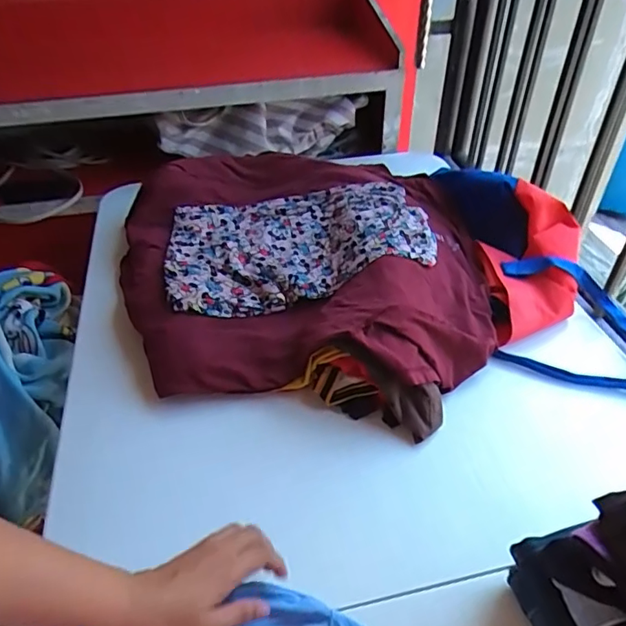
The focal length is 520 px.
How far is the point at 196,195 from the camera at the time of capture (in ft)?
2.91

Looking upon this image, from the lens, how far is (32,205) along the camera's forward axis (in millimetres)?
1093

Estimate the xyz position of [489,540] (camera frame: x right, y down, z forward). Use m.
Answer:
(0.243, 0.315, 0.715)

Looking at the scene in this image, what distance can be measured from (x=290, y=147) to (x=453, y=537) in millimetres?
854

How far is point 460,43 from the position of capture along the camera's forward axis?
107.3 centimetres

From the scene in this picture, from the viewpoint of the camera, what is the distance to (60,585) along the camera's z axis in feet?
1.23

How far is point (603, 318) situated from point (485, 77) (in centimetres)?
55.9

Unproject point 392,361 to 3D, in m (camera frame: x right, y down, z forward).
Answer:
(0.093, 0.056, 0.606)

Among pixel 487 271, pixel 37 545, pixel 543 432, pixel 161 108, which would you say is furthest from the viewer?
pixel 161 108

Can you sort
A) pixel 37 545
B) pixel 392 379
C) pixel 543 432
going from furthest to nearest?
pixel 543 432, pixel 392 379, pixel 37 545

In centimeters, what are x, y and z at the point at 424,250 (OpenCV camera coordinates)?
(16.4, -9.2, 76.2)

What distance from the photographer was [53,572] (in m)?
0.38

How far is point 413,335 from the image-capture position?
2.075 ft

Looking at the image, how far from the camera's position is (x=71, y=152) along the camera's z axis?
3.772 feet

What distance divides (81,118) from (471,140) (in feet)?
2.66

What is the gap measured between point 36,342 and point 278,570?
2.001 feet

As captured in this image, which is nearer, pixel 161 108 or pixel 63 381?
pixel 63 381

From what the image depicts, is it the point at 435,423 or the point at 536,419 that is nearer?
the point at 435,423

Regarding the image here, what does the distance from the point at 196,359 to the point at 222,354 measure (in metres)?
0.03

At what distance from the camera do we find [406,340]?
628mm

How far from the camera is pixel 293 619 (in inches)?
18.30

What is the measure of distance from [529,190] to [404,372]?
1.373 ft
